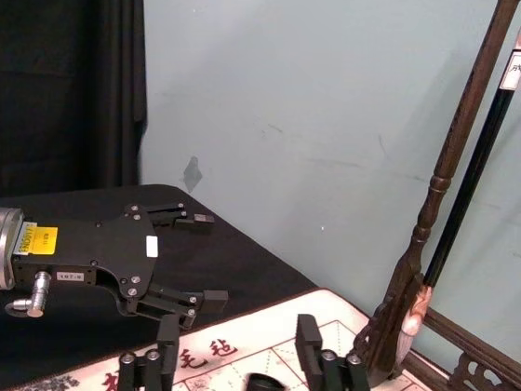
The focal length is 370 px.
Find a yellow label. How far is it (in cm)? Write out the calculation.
Pixel: (44, 235)
Edge pixels: (33, 239), (56, 242)
Apparent size = sqrt((56 - 33)^2 + (242 - 239)^2) = 23 px
Actual size ≈ 1.5 cm
Depth = focal length * actual size / apparent size = 370 * 1.5 / 23 = 24.1 cm
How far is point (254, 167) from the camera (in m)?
0.590
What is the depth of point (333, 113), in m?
0.456
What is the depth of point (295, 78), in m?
0.498
